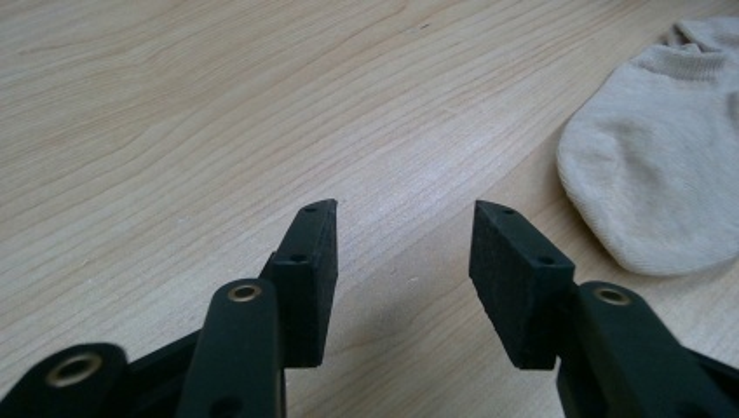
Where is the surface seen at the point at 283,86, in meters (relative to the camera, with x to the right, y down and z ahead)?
(-0.044, -0.062, 0.190)

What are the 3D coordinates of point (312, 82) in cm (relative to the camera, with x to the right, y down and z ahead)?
(-2.9, -6.4, 19.1)

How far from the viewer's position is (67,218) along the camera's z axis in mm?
155

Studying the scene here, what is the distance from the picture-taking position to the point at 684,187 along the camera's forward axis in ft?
0.47

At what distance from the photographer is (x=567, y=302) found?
0.237 feet

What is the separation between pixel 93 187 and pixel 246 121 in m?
0.07

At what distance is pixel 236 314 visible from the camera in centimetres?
6.4

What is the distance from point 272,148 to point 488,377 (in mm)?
126

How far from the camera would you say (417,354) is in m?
0.13

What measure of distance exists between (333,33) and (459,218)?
12.9 centimetres

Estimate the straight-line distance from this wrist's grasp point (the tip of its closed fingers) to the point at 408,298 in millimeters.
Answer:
34

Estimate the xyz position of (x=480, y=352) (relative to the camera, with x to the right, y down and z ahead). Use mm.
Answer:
(37, 48, 127)

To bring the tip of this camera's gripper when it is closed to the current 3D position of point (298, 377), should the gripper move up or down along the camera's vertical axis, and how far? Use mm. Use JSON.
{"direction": "down", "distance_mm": 48}

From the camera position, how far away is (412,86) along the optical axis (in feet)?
0.62

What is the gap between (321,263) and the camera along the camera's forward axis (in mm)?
81

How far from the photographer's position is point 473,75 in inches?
7.53

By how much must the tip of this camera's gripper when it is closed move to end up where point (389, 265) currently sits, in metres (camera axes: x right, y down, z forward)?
(-0.002, 0.014, 0.029)

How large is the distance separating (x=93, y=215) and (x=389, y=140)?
0.424 feet

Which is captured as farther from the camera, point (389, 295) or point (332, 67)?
point (332, 67)

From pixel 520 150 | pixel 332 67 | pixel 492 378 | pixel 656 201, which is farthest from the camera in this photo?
pixel 332 67

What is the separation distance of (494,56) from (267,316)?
7.30 inches

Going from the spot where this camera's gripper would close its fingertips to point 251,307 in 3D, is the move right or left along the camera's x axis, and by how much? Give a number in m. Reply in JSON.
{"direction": "left", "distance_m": 0.030}

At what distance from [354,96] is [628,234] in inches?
5.15

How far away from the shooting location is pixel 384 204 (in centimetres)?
15.6

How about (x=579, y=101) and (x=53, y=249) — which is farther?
(x=579, y=101)

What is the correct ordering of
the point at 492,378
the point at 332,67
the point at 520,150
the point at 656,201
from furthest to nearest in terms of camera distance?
the point at 332,67, the point at 520,150, the point at 656,201, the point at 492,378

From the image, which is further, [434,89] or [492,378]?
[434,89]
